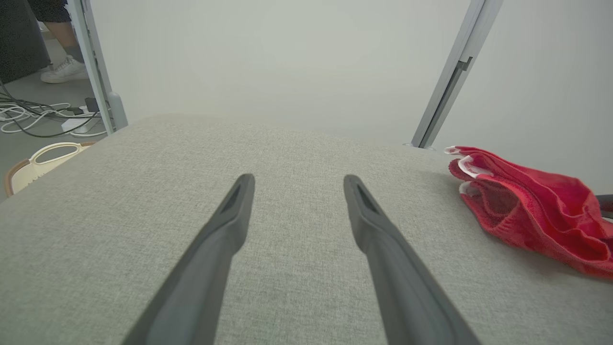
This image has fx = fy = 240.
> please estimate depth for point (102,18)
Roughly 25.5 inches.
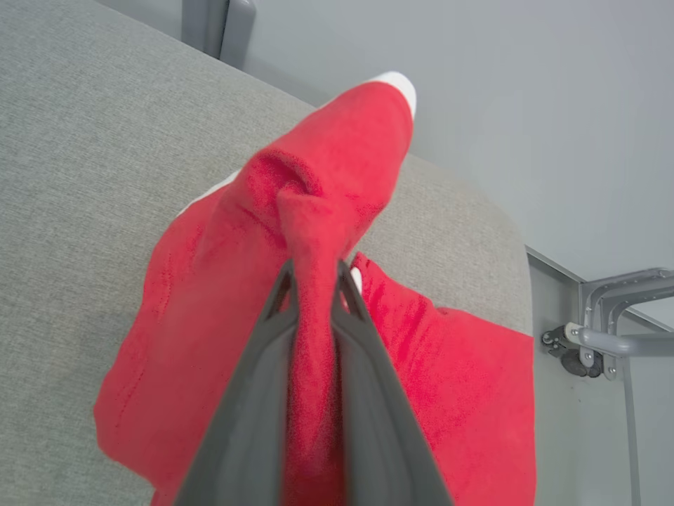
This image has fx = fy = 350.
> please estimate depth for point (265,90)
Roughly 12.2 inches.
